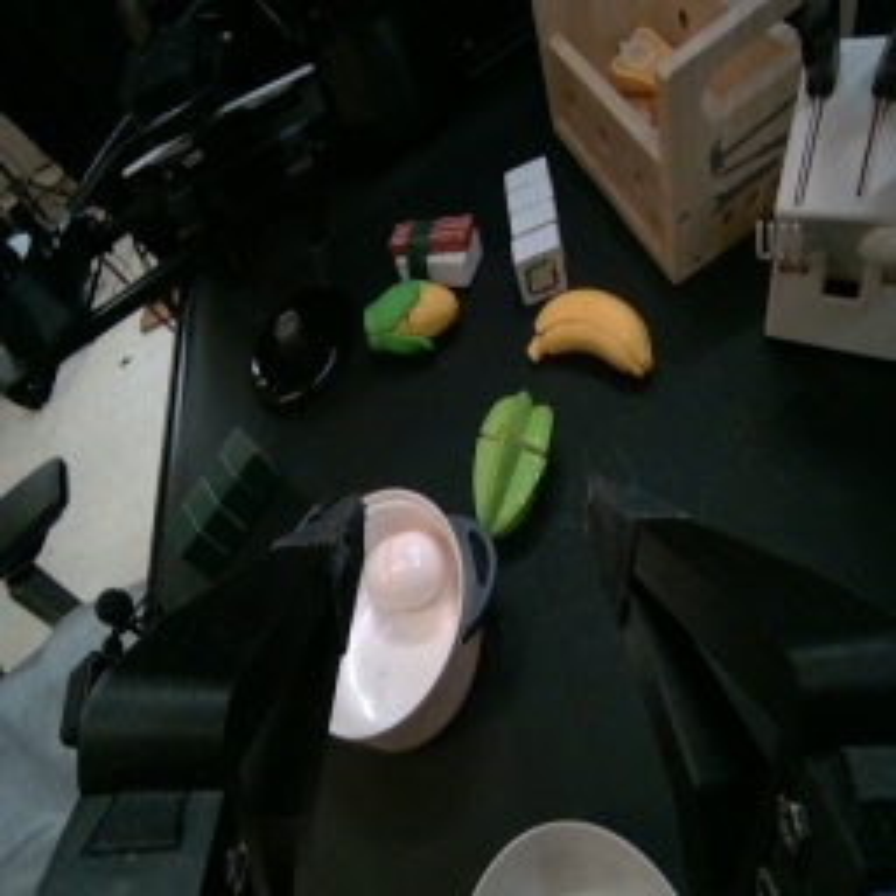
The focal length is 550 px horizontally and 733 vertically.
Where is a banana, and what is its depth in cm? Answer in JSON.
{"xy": [586, 330], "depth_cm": 36.7}
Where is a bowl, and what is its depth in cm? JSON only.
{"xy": [407, 631], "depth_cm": 34.1}
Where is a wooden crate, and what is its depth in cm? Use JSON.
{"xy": [698, 113], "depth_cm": 31.2}
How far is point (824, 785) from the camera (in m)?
0.07
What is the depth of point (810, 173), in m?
0.25
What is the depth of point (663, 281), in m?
0.39
